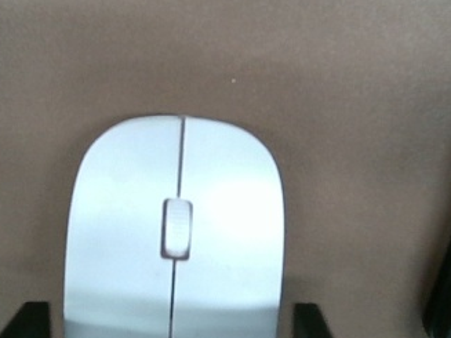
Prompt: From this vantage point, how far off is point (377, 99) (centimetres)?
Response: 14.8 cm.

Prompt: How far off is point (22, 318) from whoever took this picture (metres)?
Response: 0.146 m.

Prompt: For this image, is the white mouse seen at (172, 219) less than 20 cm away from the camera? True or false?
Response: True.

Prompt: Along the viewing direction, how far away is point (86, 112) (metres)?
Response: 0.146 m.

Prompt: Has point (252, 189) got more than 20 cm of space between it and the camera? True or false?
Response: False.

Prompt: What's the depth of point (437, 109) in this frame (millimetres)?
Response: 150 mm.

